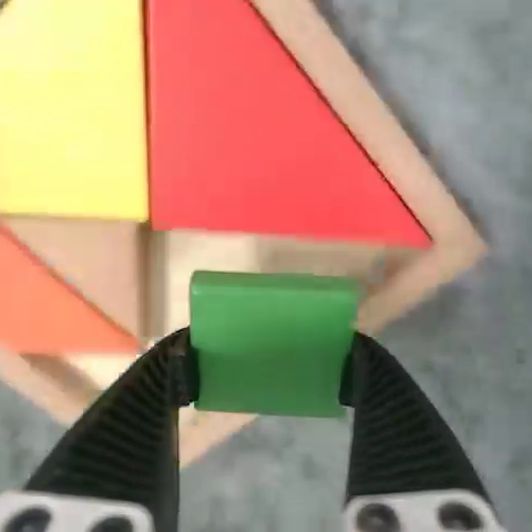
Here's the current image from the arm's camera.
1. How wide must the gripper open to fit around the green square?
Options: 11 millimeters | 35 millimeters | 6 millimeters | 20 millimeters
35 millimeters
